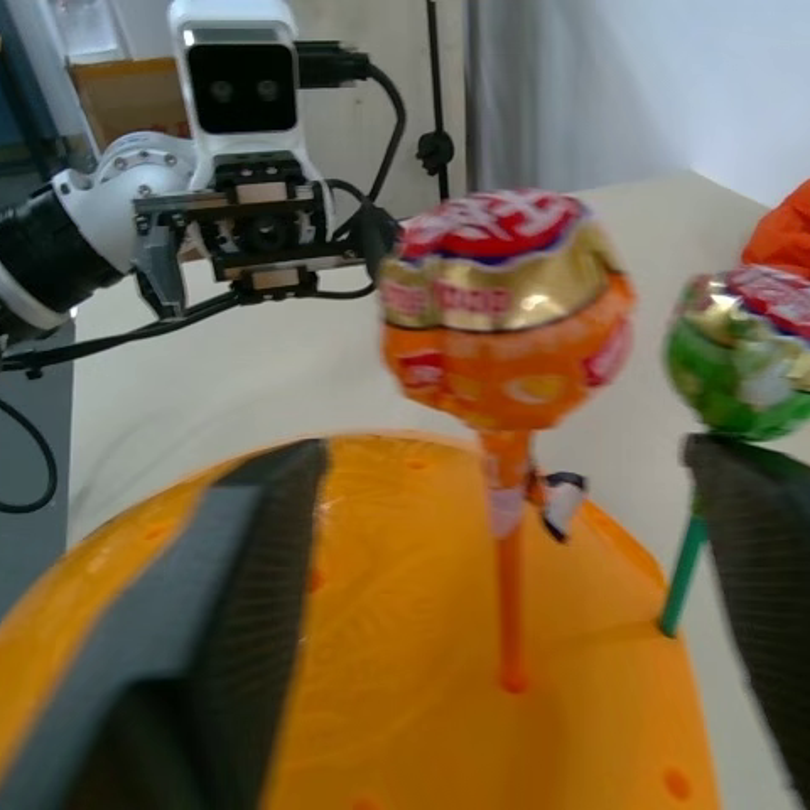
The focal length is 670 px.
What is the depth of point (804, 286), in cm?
11.0
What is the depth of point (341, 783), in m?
0.101
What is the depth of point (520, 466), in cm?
10.5
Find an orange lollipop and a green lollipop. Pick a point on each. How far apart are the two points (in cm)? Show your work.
Orange lollipop: pixel (505, 313), depth ≈ 9.1 cm
Green lollipop: pixel (758, 351), depth ≈ 10.1 cm
Difference in the image plane ≈ 3.9 cm
Depth difference = 10.1 − 9.1 = 1.0 cm
Distance = √(difference in the image plane² + depth difference²) = √(3.9² + 1.0²) = 4.0 cm
